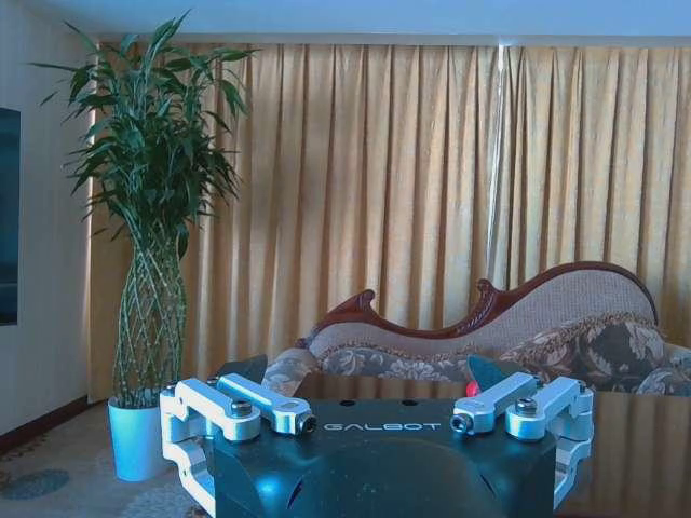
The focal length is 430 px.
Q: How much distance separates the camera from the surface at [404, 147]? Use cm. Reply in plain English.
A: Along the camera's viewing axis, the surface at [404, 147] is 256.7 cm out.
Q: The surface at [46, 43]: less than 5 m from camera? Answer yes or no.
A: yes
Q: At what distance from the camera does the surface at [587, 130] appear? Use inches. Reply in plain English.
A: The distance between the lens and the surface at [587, 130] is 99.6 in.
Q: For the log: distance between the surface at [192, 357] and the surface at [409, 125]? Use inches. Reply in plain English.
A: In the real scene, the surface at [192, 357] and the surface at [409, 125] are separated by 77.5 in, point to point.
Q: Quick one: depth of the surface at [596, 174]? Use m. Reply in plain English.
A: The depth of the surface at [596, 174] is 2.527 m.
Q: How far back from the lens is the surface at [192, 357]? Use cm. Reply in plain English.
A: In camera coordinates, the surface at [192, 357] has a depth of 267.2 cm.
